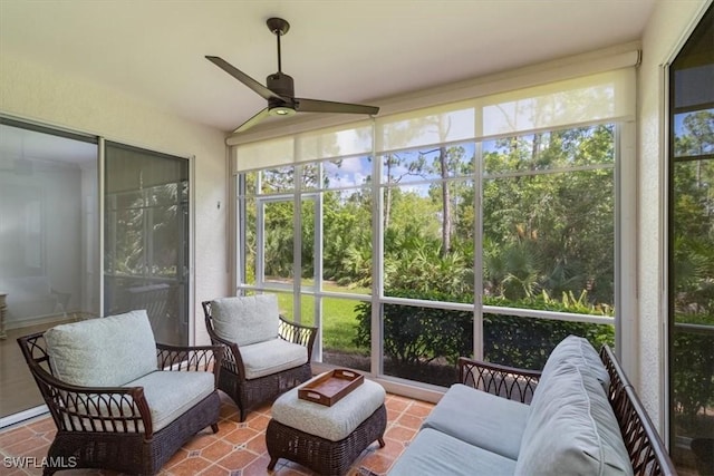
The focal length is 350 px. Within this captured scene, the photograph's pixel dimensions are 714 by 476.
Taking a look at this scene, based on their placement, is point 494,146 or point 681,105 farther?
point 494,146

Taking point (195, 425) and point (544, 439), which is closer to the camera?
point (544, 439)

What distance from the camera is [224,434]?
2.55 m

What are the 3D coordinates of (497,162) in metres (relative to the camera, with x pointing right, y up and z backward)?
(1.19, 0.65, -2.94)

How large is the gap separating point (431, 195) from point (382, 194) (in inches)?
19.5

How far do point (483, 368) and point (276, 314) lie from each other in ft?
6.65

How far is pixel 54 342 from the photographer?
207 cm

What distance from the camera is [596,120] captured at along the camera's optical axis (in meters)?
2.51

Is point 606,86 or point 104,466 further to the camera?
point 606,86

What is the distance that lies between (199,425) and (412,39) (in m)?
3.04

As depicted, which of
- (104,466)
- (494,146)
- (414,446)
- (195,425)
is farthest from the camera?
(494,146)

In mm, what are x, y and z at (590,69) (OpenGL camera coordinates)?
(1697, 1223, -2506)

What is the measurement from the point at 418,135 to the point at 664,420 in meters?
2.59

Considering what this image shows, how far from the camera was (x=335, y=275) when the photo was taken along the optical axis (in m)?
3.79

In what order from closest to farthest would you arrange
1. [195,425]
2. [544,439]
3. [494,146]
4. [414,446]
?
1. [544,439]
2. [414,446]
3. [195,425]
4. [494,146]

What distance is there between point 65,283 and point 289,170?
238 cm

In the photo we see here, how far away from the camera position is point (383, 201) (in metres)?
3.46

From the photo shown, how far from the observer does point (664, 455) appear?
3.18 ft

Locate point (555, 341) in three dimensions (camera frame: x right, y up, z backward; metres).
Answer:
(1.58, -0.83, -2.75)

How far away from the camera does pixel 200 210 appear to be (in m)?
4.13

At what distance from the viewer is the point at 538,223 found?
281 cm

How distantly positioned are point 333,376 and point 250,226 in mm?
2583

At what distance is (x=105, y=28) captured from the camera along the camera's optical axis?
7.50ft
